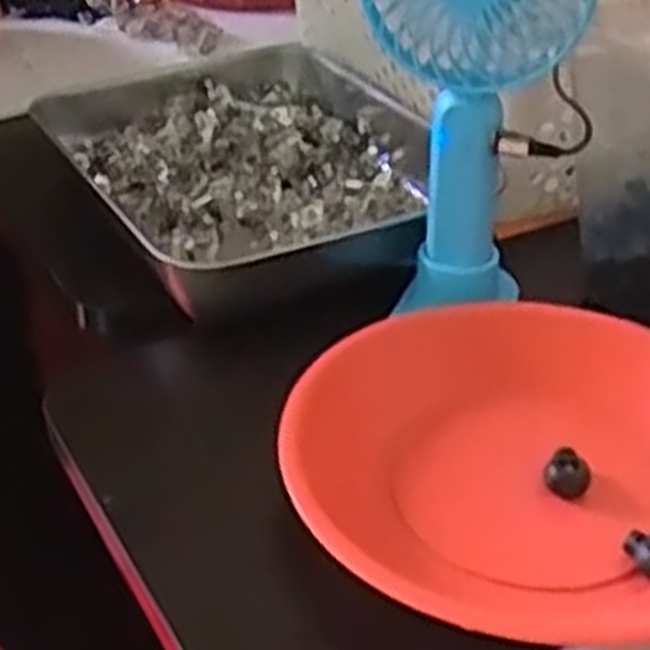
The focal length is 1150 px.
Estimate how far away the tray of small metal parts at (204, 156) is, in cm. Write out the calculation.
Endpoints: (96, 193), (418, 116)
Real size ≈ 20.0 cm
Size in the image = √((418 - 96)² + (193 - 116)²) = 331 px
Distance = focal length · real size / size in the image = 1150 · 20.0 / 331 = 69.5 cm
